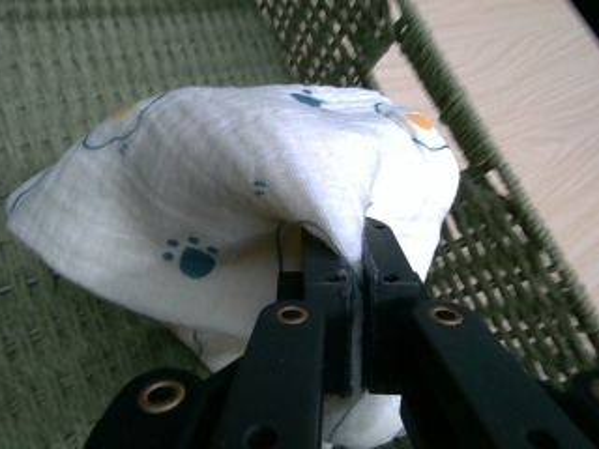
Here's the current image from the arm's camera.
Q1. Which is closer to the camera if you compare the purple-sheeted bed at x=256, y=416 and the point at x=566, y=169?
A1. Not in this picture

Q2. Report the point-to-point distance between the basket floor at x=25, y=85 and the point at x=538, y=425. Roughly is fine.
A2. 29 centimeters

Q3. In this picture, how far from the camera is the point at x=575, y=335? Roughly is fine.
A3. 19 centimeters

